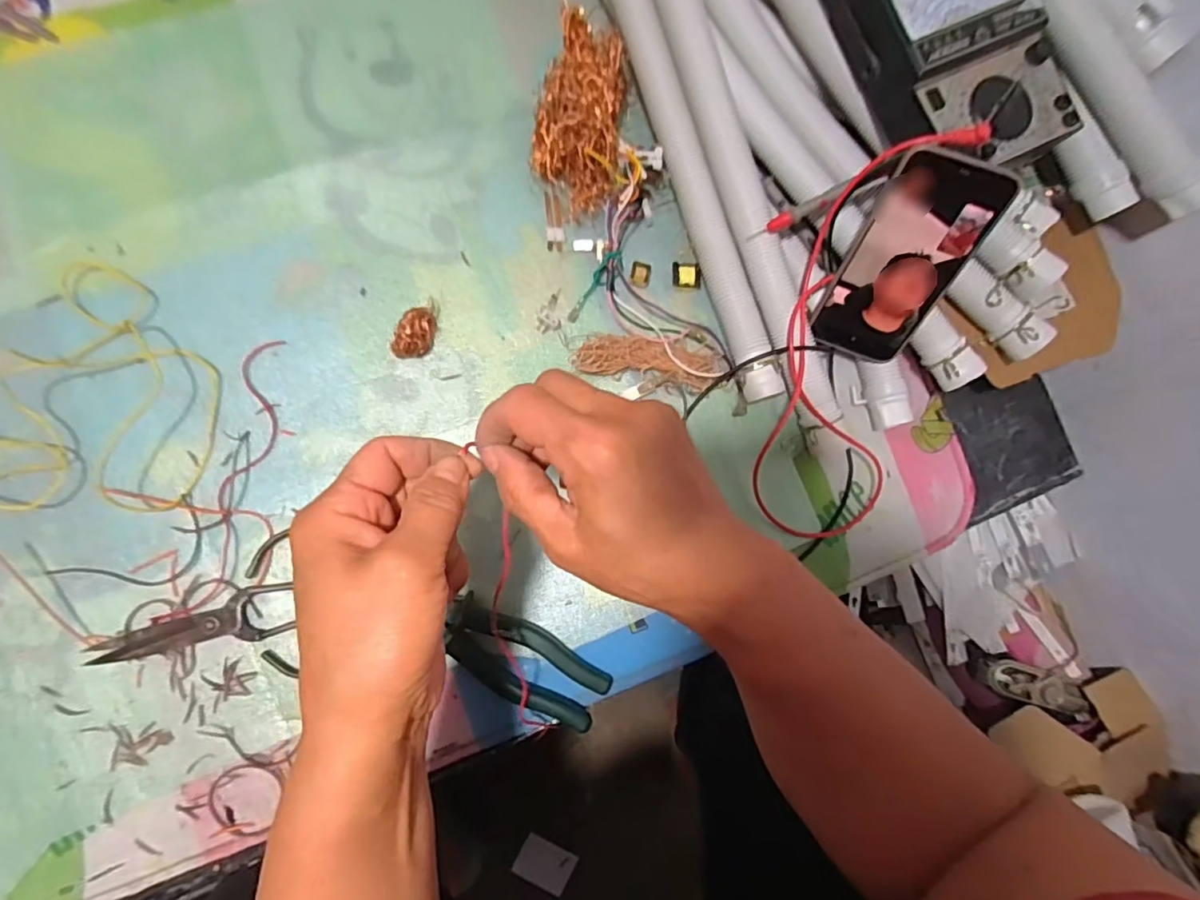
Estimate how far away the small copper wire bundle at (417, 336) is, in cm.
45.2
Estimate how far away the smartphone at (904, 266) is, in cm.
42.1
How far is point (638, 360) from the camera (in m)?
0.451
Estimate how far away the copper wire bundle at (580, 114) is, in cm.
46.0
